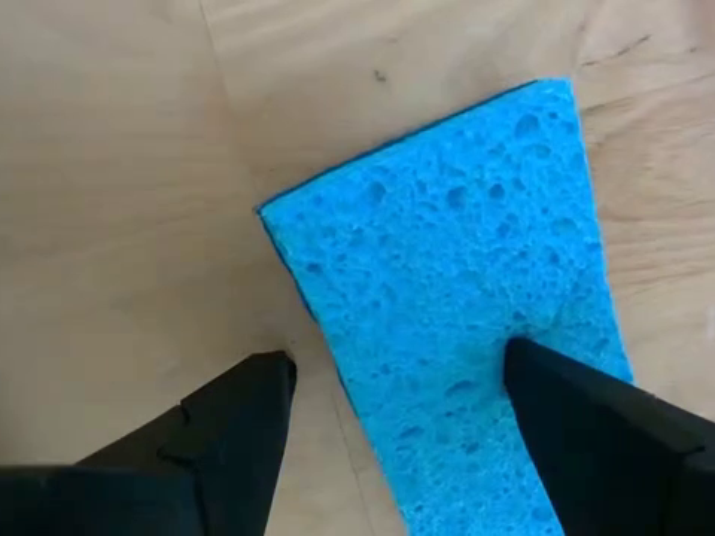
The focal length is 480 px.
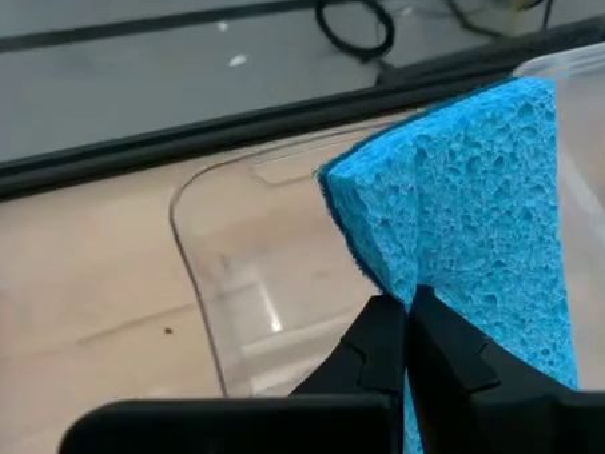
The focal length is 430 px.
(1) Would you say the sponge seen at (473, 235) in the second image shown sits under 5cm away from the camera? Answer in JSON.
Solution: {"value": false}
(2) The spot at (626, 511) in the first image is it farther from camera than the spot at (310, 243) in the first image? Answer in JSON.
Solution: {"value": false}
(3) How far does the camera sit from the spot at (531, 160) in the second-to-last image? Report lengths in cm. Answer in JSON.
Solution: {"value_cm": 9.5}
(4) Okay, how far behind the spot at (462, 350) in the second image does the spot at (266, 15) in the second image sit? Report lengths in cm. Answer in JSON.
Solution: {"value_cm": 142.8}
